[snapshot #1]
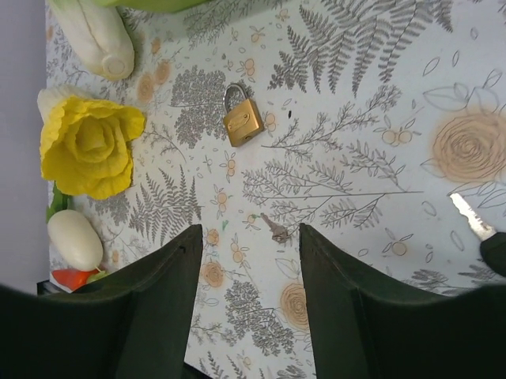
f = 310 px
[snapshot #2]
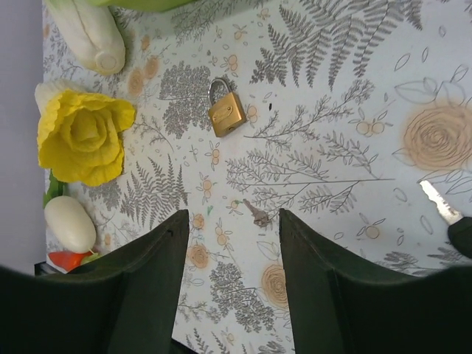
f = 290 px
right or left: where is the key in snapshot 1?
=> right
